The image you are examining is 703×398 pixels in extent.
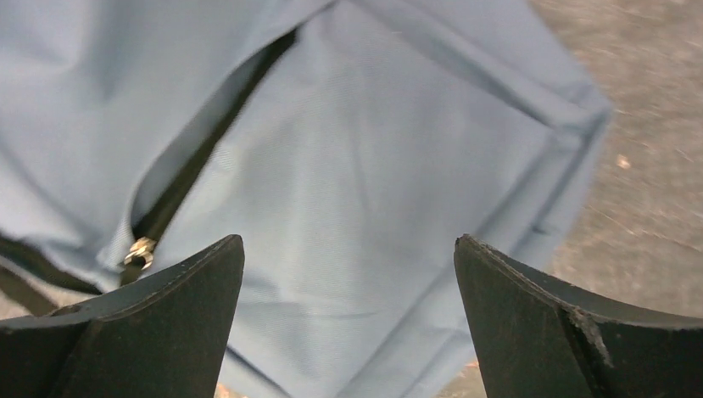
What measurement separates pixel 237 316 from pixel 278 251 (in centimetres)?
4.7

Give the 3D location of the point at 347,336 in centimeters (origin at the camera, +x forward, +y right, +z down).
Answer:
(23.0, -0.3, 8.6)

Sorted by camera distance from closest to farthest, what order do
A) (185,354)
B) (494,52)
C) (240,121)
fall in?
(185,354) → (240,121) → (494,52)

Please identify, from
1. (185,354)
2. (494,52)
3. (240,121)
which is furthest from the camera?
(494,52)

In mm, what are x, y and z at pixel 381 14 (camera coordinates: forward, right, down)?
(212, 17, -107)

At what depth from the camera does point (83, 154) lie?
222 millimetres

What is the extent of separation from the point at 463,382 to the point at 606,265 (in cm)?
15.5

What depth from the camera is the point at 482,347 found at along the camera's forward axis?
117mm

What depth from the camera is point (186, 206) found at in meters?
0.208

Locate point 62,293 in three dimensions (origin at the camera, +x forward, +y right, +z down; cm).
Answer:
(23.4, -18.6, 6.1)

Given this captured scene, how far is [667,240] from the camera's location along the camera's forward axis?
0.957 ft

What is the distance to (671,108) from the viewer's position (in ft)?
0.941

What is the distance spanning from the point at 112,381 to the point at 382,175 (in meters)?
0.166

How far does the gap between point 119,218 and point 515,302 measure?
0.777 feet

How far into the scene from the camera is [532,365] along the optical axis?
0.085 metres

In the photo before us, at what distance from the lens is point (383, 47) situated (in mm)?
208

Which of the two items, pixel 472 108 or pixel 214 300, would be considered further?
pixel 472 108

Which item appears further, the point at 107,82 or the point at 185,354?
the point at 107,82

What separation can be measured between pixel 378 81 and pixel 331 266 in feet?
0.369

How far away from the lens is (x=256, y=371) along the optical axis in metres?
0.241

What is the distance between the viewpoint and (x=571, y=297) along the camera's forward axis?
82 mm

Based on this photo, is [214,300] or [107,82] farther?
[107,82]

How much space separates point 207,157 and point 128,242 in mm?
71
